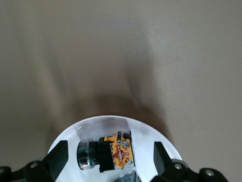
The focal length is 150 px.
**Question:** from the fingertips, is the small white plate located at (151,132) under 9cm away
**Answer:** yes

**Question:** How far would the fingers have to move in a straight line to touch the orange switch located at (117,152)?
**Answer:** My estimate: 0.5in.

